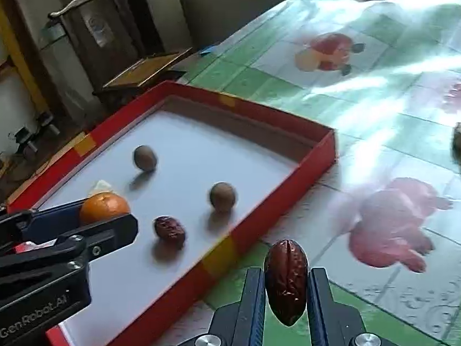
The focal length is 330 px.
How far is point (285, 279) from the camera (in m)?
0.115
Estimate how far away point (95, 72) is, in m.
1.486
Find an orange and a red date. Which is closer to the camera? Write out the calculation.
Orange: at (105, 205), depth ≈ 17.5 cm
Red date: at (286, 268), depth ≈ 11.8 cm
Compare the depths: 11.8 < 17.5
Closer to the camera: red date
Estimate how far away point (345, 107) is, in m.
0.340
